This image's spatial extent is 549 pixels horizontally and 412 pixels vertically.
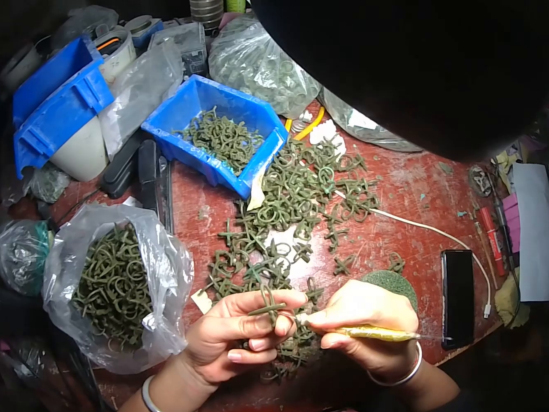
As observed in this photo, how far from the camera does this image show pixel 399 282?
30.6 centimetres

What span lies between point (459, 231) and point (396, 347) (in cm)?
31.1

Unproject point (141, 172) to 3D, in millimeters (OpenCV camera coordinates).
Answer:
(-180, -46, 307)

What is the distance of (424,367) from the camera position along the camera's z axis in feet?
0.676

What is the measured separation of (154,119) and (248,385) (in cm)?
37.9

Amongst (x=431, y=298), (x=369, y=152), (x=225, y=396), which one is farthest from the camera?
(x=369, y=152)

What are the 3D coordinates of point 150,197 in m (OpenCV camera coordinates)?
(-0.162, -0.012, 0.303)

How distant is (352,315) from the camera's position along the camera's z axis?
167 mm

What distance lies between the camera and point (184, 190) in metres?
0.359

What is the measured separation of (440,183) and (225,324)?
432mm

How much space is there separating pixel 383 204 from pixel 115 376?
0.489 m

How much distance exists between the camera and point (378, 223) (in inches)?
14.25

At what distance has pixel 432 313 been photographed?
312mm

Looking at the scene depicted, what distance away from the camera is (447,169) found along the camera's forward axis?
41.2 cm

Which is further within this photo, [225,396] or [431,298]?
[431,298]

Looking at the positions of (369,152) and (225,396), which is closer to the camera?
(225,396)

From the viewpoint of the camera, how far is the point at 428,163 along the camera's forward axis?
1.354 feet

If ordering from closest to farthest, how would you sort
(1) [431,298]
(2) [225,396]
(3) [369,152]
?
(2) [225,396] < (1) [431,298] < (3) [369,152]

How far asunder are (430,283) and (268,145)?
1.071 ft

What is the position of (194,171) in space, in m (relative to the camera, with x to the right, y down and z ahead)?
(-0.122, -0.052, 0.368)

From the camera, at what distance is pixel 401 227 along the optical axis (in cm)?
36.1

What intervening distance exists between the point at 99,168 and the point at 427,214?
56.2 cm
